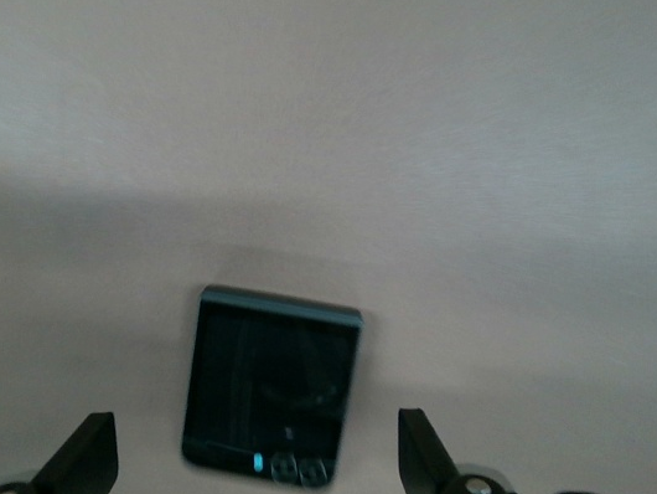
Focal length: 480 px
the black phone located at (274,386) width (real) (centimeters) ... 7
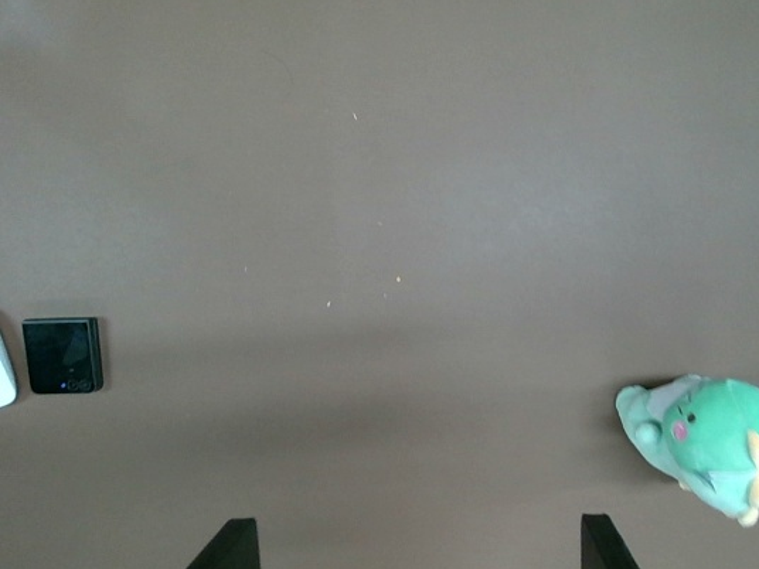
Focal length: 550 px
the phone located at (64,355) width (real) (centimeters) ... 8
